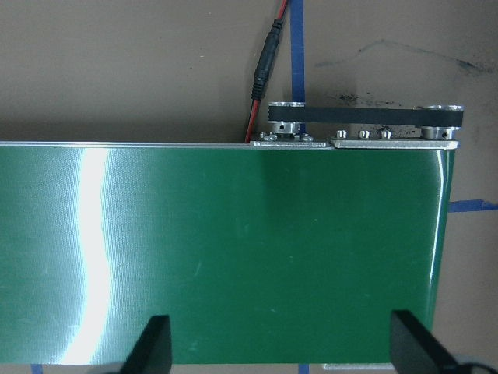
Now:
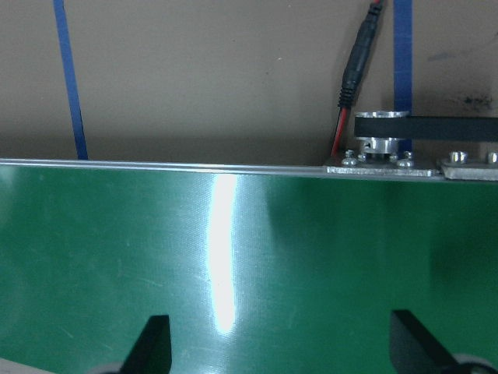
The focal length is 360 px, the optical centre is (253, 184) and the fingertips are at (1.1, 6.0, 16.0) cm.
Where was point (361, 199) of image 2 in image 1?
[279, 165]
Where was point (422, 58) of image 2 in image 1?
[311, 64]
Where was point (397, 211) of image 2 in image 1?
[304, 173]
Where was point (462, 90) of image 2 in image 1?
[338, 90]
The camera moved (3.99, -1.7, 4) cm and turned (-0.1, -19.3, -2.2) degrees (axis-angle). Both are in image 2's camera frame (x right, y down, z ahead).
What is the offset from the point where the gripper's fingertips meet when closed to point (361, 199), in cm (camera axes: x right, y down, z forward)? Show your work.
Match in image 1: (279, 165)
Lens distortion: small
With the camera's turn undone = (279, 165) rotated by (0.1, 19.3, 2.2) degrees = (410, 166)
Parallax in x = 410 - 361 = 49 px
Pixels from centre = 410 - 253 = 157 px
Depth = (focal length * move right - pixels from centre * move ahead) / parallax = (360 * 3.99 - 157 * 4) / 49 = (1436.4 - 628) / 49 = 808.4 / 49 = 16.5 cm
Right of the camera = (x - centre x) * depth / focal length = (361 - 253) * 16.5 / 360 = 5.0 cm
Down from the camera = (y - centre y) * depth / focal length = (199 - 184) * 16.5 / 360 = 0.7 cm
Offset = (right, down, depth) - fingertips = (5.0, 0.7, 16.5) - (1.1, 6.0, 16.0) = (3.9, -5.3, 0.5) cm
If I closed now, would that point be between the fingertips? no
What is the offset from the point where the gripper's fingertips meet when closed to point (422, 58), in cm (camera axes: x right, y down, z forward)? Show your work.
Match in image 1: (311, 64)
Lens distortion: small
With the camera's turn undone = (311, 64) rotated by (0.1, 19.3, 2.2) degrees = (454, 53)
Parallax in x = 454 - 422 = 32 px
Pixels from centre = 454 - 253 = 201 px
Depth = (focal length * move right - pixels from centre * move ahead) / parallax = (360 * 3.99 - 201 * 4) / 32 = (1436.4 - 804) / 32 = 632.4 / 32 = 19.8 cm
Right of the camera = (x - centre x) * depth / focal length = (422 - 253) * 19.8 / 360 = 9.3 cm
Down from the camera = (y - centre y) * depth / focal length = (58 - 184) * 19.8 / 360 = -6.9 cm
Offset = (right, down, depth) - fingertips = (9.3, -6.9, 19.8) - (1.1, 6.0, 16.0) = (8.2, -12.9, 3.8) cm
If I closed now, would that point be between the fingertips? no
